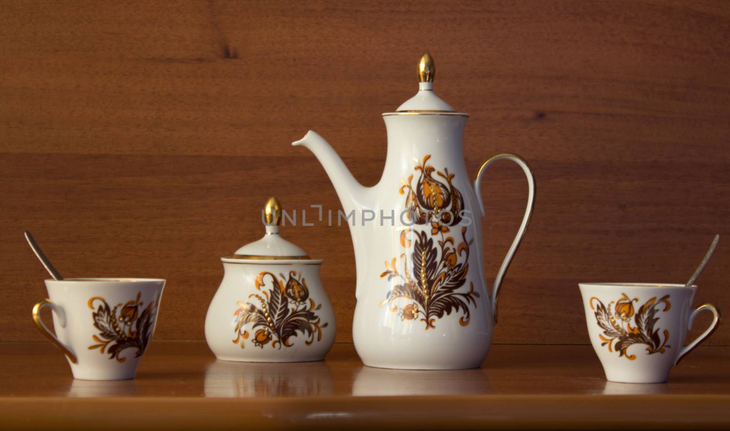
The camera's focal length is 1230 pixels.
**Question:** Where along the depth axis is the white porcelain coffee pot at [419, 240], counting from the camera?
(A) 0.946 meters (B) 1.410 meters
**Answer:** (A)

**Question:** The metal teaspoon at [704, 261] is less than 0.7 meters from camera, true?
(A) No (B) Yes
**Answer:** (A)

